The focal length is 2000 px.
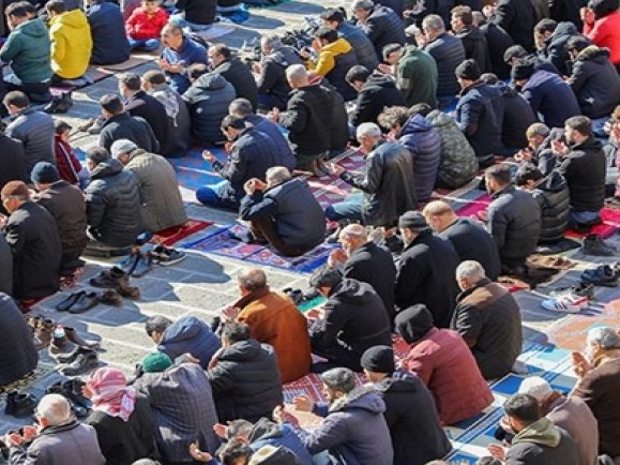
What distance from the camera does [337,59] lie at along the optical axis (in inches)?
930

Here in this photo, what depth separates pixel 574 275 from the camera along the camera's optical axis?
1950cm

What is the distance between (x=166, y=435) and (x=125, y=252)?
481cm

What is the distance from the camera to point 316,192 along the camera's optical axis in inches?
856

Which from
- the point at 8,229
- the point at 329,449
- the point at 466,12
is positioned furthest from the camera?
the point at 466,12

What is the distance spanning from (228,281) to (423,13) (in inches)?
312

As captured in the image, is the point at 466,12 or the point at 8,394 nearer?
the point at 8,394

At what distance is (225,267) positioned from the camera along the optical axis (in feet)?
64.9

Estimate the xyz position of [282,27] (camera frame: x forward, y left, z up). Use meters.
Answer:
(27.43, 0.38, 2.81)

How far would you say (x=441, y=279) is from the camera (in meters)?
18.0

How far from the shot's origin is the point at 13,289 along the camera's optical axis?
1881 cm

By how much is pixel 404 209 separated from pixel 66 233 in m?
3.52

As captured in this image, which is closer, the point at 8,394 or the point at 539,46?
the point at 8,394

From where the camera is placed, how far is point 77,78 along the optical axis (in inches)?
989

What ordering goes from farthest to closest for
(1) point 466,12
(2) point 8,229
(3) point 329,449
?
(1) point 466,12, (2) point 8,229, (3) point 329,449

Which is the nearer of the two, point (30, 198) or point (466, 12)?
point (30, 198)

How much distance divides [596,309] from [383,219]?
2.65 meters

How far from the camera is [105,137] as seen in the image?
21.1 m

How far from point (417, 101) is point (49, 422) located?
9.49 m

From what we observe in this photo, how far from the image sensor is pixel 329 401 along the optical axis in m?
15.6

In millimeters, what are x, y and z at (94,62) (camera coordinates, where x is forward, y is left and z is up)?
(25674, 2777, 2194)

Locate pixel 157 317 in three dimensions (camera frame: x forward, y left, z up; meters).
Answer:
(16.46, 1.25, -0.70)

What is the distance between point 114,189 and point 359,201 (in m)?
2.70
